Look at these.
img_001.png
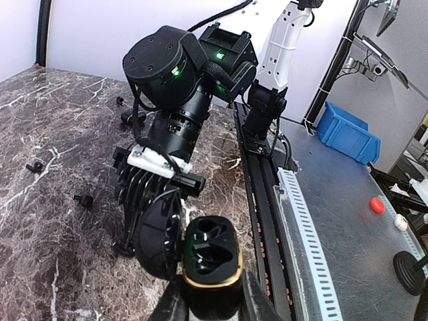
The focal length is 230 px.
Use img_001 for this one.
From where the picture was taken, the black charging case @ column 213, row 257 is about 8.3 cm away.
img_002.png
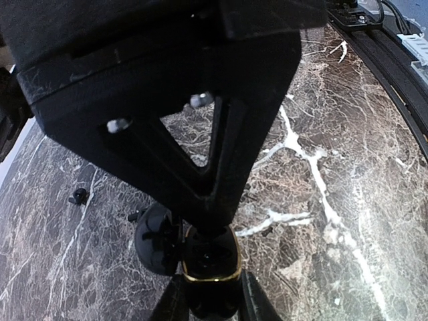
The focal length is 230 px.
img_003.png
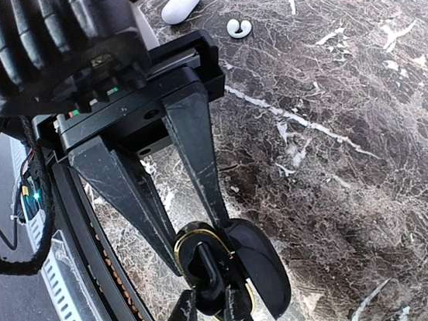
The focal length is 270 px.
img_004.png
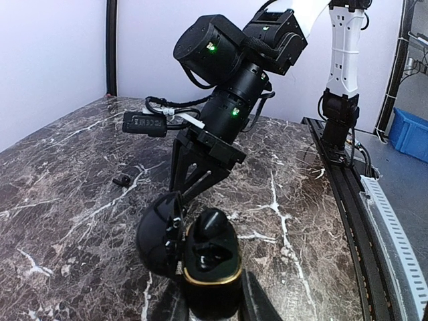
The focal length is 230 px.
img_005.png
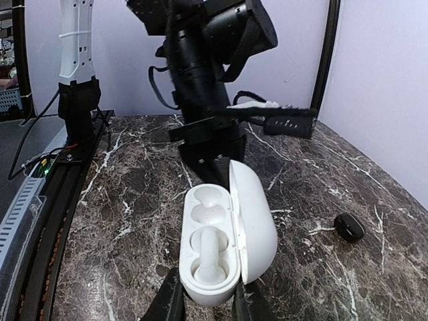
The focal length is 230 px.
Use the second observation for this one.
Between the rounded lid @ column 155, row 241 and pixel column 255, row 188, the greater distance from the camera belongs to pixel column 255, row 188.
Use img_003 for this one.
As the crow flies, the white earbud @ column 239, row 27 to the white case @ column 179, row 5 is 9.7 cm.
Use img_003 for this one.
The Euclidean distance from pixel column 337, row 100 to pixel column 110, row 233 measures 25.8 cm.
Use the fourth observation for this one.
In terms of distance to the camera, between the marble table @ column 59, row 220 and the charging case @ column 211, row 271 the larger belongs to the marble table.
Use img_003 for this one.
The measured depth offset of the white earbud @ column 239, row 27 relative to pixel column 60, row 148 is 15.6 cm.
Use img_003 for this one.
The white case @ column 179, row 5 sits 31.2 cm from the camera.
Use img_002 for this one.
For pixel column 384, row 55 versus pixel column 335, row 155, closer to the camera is pixel column 335, row 155.
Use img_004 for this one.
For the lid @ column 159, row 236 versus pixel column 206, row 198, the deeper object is pixel column 206, row 198.
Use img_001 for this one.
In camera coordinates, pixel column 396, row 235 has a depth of 41.7 cm.
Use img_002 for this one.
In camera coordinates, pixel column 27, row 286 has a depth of 19.1 cm.
